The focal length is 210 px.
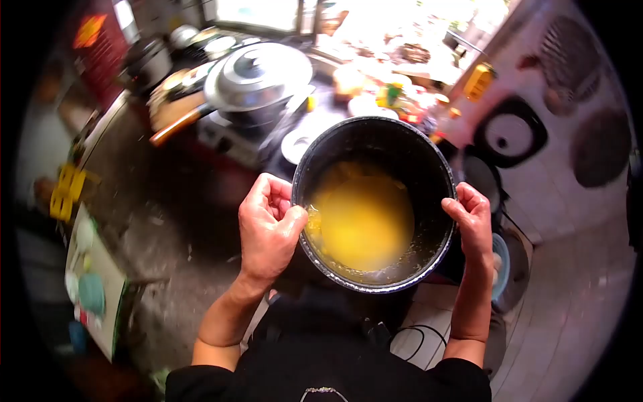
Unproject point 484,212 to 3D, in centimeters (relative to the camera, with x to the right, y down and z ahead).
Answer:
(22.2, 1.8, 23.1)

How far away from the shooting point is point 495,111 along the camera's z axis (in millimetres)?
481

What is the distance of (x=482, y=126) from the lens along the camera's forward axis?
1.774ft

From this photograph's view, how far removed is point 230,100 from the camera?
513 millimetres

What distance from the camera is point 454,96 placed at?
22.92 inches

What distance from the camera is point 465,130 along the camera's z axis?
589mm

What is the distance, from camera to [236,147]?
1.944 ft

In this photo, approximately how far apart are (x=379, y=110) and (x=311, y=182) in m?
0.486

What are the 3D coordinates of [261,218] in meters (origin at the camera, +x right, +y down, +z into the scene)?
(-0.068, 0.019, 0.198)

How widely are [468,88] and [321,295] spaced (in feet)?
3.422

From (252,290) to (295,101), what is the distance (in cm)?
62.0

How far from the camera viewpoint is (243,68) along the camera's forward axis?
50.2 centimetres

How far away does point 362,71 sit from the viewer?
26.48 inches

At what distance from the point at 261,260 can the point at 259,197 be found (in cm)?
6.4

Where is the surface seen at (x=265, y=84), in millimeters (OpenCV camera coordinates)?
(-193, -349, 531)

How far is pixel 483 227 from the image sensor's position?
223 millimetres
